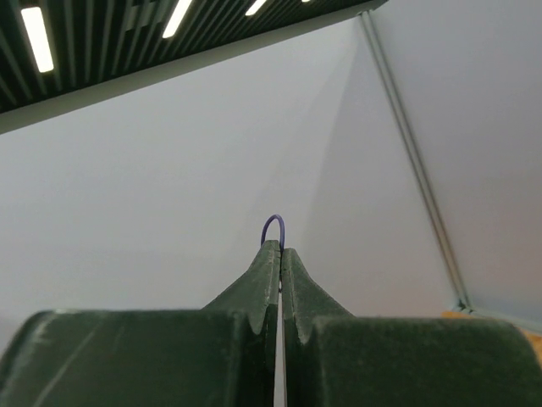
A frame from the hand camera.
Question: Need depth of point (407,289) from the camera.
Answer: 108.0 cm or so.

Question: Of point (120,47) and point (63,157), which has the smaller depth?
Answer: Should be point (63,157).

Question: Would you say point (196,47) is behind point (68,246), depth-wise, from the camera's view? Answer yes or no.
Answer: yes

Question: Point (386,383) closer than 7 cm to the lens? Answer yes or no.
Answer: yes

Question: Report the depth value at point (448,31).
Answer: Somewhere near 85.2 cm.

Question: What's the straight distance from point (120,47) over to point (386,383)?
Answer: Around 367.5 cm, point to point.

